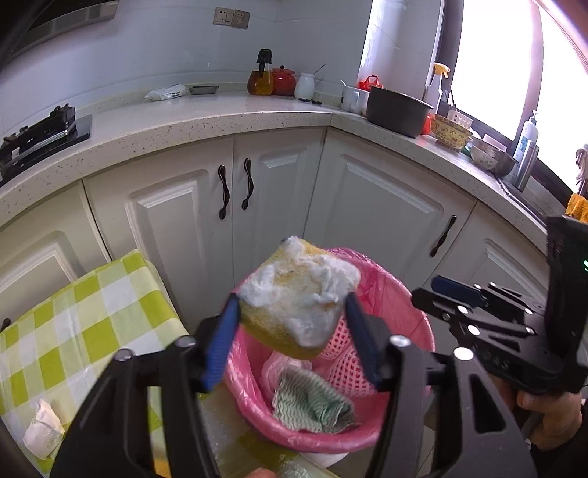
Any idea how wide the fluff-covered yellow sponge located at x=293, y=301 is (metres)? 0.053 m
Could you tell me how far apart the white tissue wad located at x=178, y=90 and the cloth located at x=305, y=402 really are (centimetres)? 89.0 cm
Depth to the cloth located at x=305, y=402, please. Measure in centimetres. 24.6 cm
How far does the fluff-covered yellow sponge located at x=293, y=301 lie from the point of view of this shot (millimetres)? 114 mm
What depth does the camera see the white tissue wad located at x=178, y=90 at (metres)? 0.570 m
